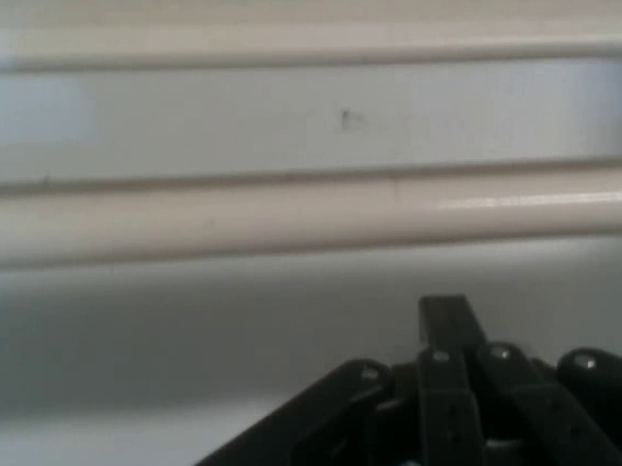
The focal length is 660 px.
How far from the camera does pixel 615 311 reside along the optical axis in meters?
0.306

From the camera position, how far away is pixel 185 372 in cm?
28.7

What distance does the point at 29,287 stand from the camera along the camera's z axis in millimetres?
295

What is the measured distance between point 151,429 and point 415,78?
204 mm

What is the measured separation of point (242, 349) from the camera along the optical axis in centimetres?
29.1

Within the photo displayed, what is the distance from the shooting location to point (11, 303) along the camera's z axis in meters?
0.293

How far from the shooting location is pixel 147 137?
12.38 inches

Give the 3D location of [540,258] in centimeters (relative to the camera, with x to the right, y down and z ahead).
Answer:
(10.8, 1.2, 31.1)

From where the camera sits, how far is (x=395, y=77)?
0.330m

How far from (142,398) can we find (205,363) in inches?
1.15

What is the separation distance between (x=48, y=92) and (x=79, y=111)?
17mm

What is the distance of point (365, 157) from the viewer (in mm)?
318

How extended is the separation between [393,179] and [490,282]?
0.144 metres

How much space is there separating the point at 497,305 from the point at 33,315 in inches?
8.08

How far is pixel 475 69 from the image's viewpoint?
33.3 centimetres

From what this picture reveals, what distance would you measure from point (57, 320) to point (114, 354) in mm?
29

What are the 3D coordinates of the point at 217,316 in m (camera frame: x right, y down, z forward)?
(-0.041, 0.037, 0.295)

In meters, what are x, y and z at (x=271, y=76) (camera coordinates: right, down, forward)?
(-0.019, -0.078, 0.327)
